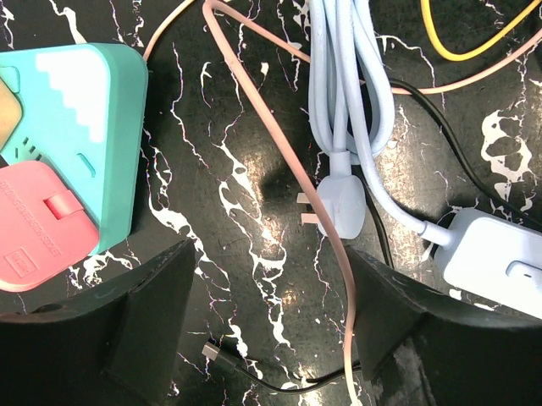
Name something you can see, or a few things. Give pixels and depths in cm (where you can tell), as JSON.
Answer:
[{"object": "loose white plug", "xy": [339, 199], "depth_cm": 17.7}, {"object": "pink cable", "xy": [263, 113]}]

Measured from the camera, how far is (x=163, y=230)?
0.796 feet

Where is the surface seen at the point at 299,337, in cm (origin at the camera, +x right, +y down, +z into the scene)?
(2.0, 9.7, 24.5)

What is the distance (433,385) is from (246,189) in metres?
0.17

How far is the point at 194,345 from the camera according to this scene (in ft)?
0.86

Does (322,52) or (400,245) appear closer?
(322,52)

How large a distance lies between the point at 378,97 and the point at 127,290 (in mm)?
146

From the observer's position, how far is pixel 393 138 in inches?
7.84

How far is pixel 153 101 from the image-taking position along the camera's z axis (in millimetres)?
220

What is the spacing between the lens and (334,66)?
17.5 centimetres

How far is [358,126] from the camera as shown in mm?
170

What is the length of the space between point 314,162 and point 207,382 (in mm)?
201

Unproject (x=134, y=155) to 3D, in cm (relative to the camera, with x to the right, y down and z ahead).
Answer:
(-8.7, -3.2, 20.8)

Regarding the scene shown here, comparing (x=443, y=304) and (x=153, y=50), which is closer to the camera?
(x=443, y=304)

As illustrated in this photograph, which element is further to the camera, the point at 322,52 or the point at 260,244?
the point at 260,244

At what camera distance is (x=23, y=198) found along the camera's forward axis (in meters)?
0.18

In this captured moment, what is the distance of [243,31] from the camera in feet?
0.65

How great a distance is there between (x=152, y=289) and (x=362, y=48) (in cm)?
14.8
